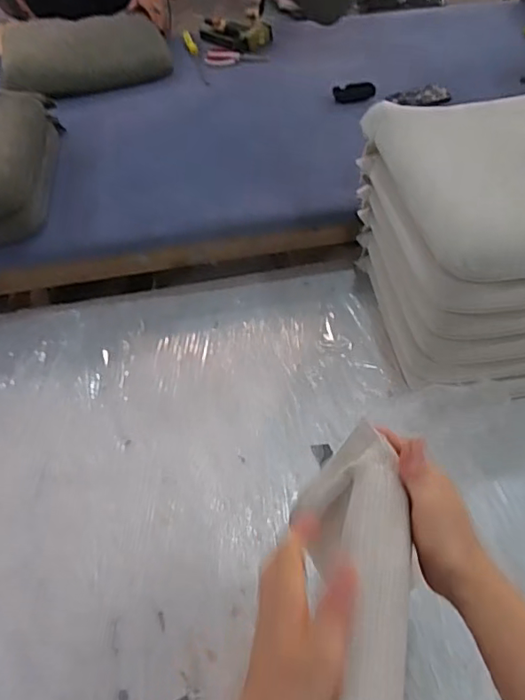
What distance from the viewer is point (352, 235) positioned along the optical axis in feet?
3.968

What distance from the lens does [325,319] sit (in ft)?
3.724

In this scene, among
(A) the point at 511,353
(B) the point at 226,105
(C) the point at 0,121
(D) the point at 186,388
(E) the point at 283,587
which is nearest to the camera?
(E) the point at 283,587

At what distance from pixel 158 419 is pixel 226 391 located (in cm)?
13.9

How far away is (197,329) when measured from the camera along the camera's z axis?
1.165 metres

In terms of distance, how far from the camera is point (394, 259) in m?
0.957

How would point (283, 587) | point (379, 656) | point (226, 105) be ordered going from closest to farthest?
point (379, 656) → point (283, 587) → point (226, 105)

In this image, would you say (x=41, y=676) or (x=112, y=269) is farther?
(x=112, y=269)

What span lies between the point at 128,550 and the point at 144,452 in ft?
0.606

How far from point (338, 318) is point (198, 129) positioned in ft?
2.017

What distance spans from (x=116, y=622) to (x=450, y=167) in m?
0.817

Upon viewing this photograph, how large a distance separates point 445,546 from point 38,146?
4.150 ft

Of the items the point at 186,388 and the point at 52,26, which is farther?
the point at 52,26

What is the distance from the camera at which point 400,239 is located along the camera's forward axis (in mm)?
888

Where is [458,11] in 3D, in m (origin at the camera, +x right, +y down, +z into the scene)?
(0.604, -1.017, 1.691)

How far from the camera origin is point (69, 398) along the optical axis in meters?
1.080

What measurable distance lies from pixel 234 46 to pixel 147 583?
59.14 inches

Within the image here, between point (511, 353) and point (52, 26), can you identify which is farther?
point (52, 26)

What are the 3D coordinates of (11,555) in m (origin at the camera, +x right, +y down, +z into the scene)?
(-0.404, 0.338, 0.877)

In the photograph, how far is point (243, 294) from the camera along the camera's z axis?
1.229m

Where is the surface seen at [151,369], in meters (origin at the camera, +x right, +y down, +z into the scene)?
(-0.220, 0.046, 1.111)

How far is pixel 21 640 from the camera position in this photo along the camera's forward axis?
781 millimetres

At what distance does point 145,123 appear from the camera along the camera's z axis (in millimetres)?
1437
